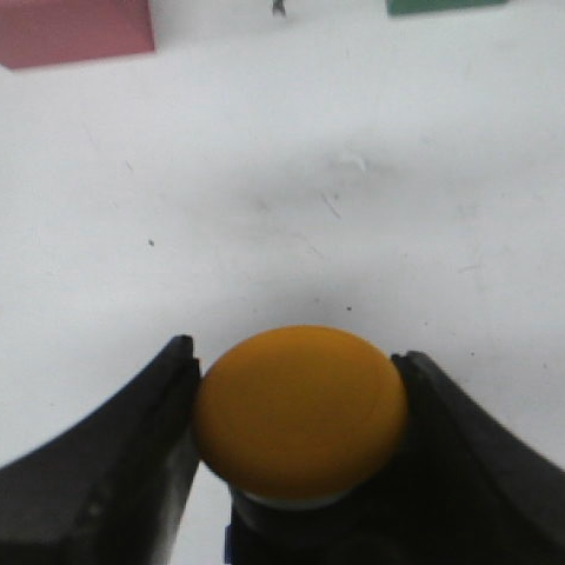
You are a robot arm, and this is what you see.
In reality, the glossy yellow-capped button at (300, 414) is 3.7 cm wide.
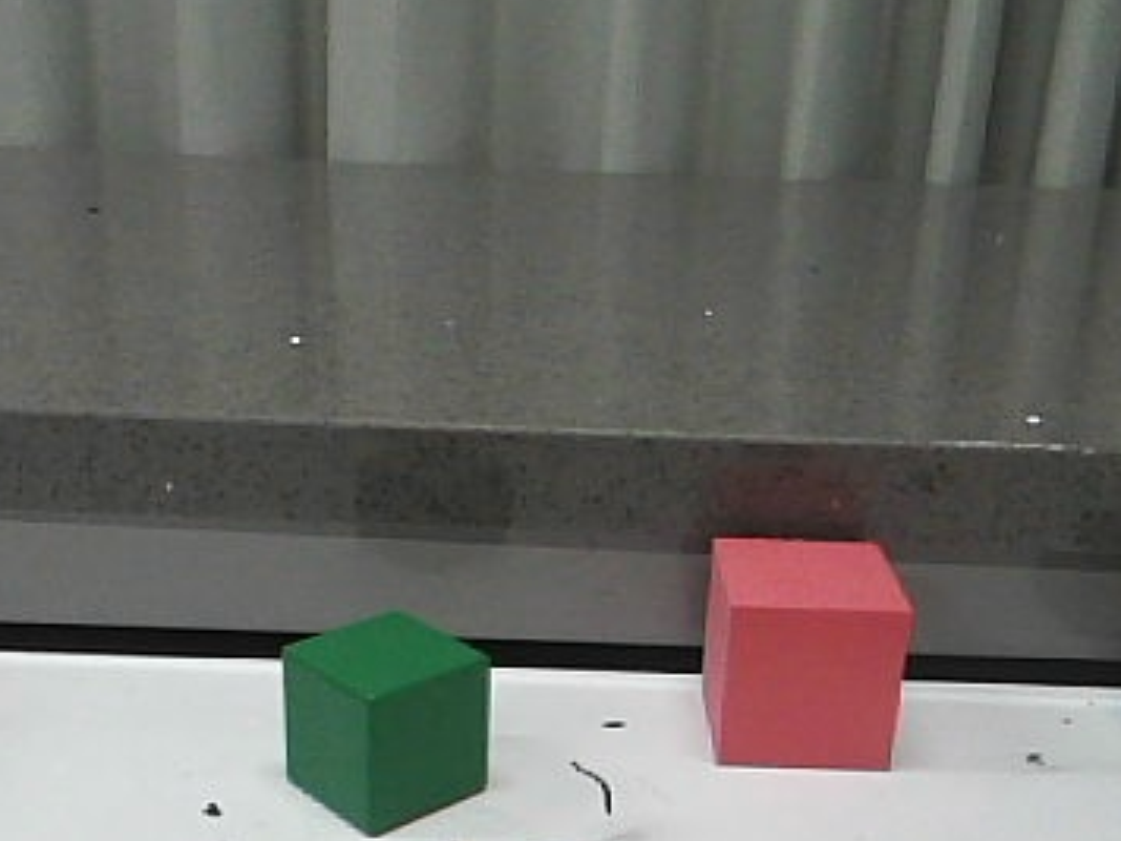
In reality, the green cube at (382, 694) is 6.3 cm wide.
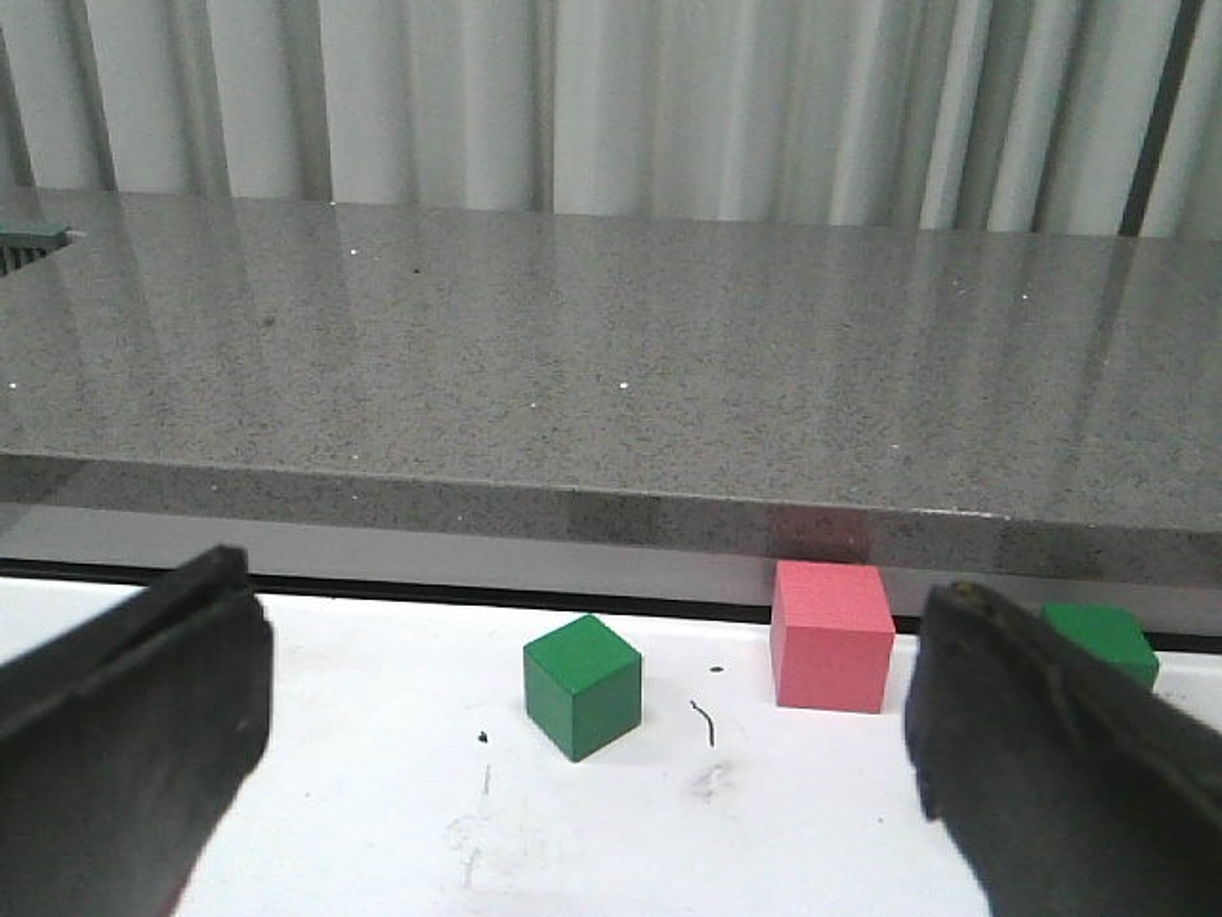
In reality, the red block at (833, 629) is 6.6 cm wide.
